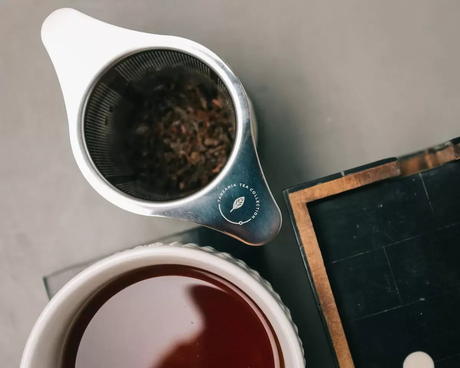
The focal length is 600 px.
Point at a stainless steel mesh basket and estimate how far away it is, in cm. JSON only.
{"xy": [122, 106], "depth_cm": 23.9}
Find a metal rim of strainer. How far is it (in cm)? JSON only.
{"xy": [238, 112], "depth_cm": 21.0}
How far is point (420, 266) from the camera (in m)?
0.250
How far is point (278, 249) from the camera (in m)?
0.263
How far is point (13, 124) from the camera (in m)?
0.272
